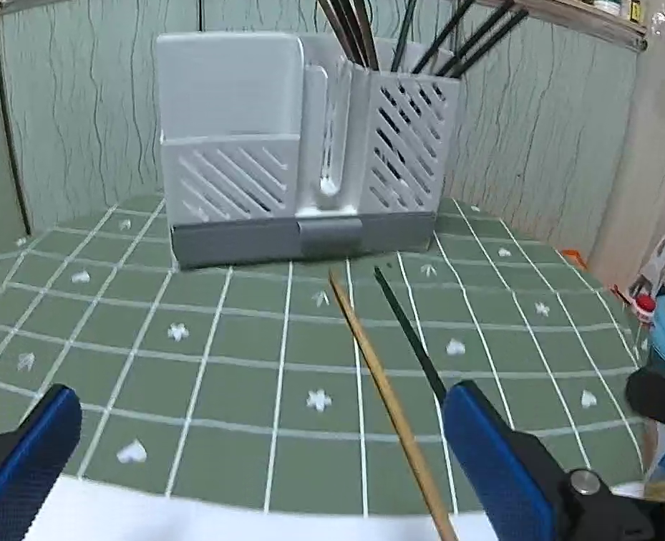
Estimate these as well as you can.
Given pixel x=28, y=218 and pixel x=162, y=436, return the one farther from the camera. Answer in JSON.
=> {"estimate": "pixel x=28, y=218"}
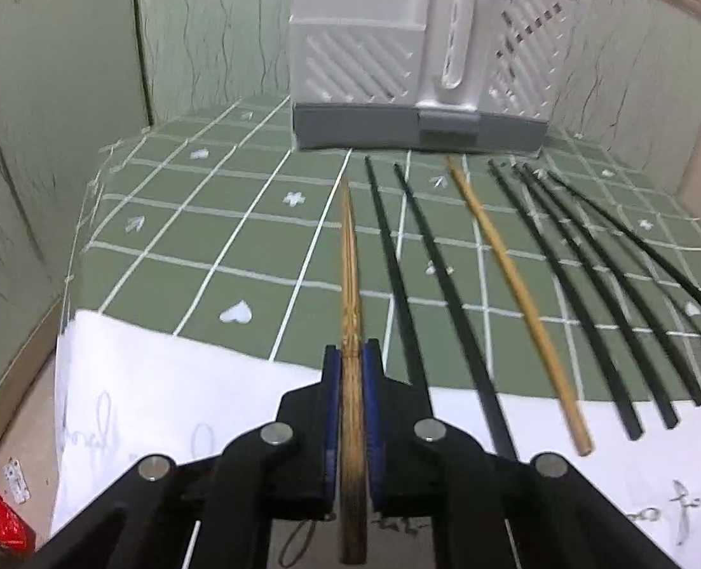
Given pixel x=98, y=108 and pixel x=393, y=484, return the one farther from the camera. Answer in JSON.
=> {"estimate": "pixel x=98, y=108"}
